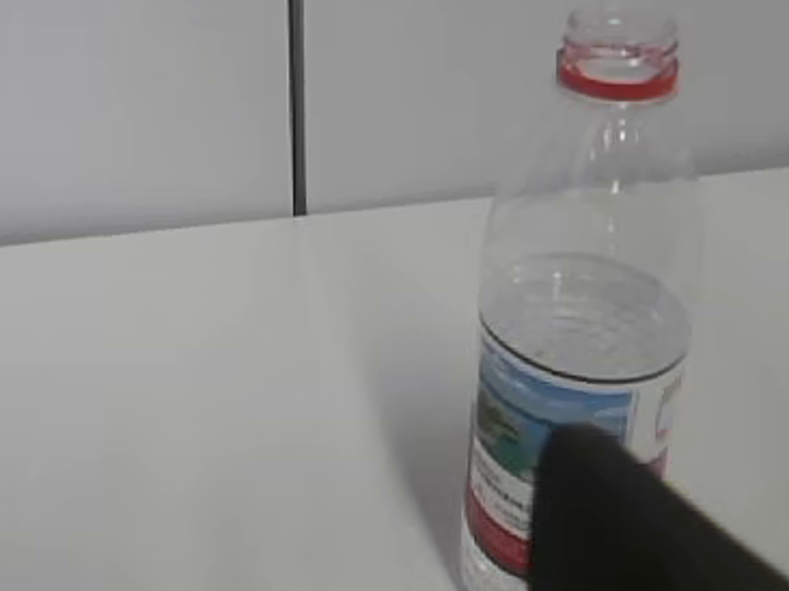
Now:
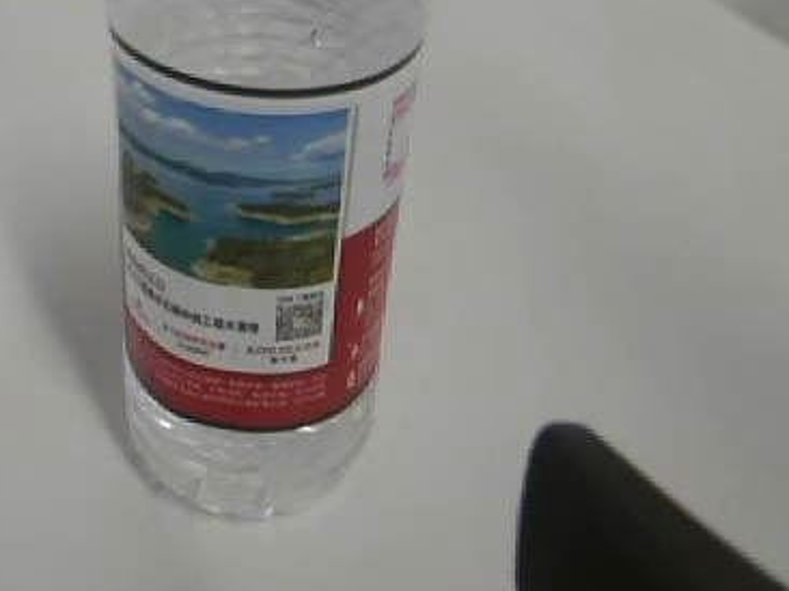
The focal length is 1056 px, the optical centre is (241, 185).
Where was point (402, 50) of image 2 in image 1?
[671, 358]
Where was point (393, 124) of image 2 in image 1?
[662, 404]
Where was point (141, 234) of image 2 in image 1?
[487, 444]
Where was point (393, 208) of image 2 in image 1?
[661, 455]
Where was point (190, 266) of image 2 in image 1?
[519, 472]
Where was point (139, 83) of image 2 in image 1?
[497, 355]
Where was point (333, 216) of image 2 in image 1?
hidden
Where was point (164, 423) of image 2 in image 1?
[485, 568]
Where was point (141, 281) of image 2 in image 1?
[483, 473]
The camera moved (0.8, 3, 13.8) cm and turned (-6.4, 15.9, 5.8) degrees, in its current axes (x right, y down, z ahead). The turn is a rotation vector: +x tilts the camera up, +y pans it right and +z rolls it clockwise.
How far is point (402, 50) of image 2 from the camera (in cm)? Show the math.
In image 1: (671, 358)
Lens distortion: small
With the camera's turn undone = (671, 358) rotated by (6.4, -15.9, -5.8) degrees = (363, 204)
Parallax in y = 204 - 50 = 154 px
Pixels from centre = 204 - 185 = 19 px
Depth = (focal length * move down - pixels from centre * move ahead) / parallax = (1056 * 3 - 19 * 13.8) / 154 = (3168 - 262.2) / 154 = 2905.8 / 154 = 18.9 cm
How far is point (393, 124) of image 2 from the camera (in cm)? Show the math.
In image 1: (662, 404)
Lens distortion: small
With the camera's turn undone = (662, 404) rotated by (6.4, -15.9, -5.8) degrees = (358, 246)
Parallax in y = 246 - 124 = 122 px
Pixels from centre = 246 - 185 = 61 px
Depth = (focal length * move down - pixels from centre * move ahead) / parallax = (1056 * 3 - 61 * 13.8) / 122 = (3168 - 841.8) / 122 = 2326.2 / 122 = 19.1 cm
